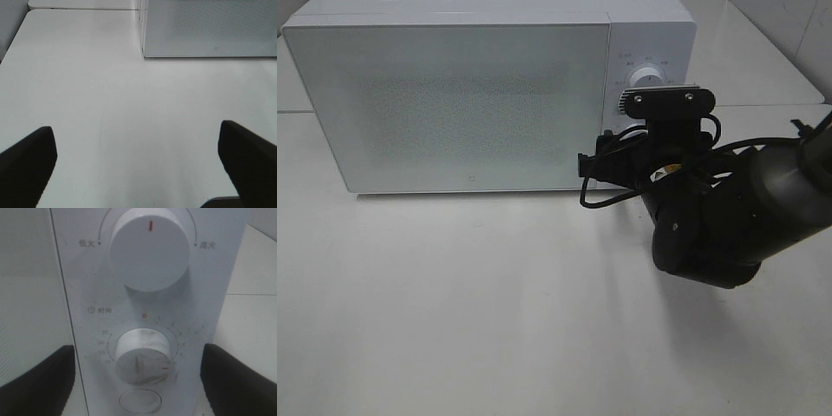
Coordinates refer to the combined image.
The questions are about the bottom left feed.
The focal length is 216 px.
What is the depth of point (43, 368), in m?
0.090
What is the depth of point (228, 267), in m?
0.121
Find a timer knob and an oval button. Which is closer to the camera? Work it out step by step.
Timer knob: pixel (143, 355), depth ~ 13.6 cm
Oval button: pixel (139, 400), depth ~ 19.0 cm
Comparison: 13.6 < 19.0
Closer: timer knob
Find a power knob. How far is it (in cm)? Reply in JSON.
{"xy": [149, 253], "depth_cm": 10.2}
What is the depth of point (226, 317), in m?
0.382
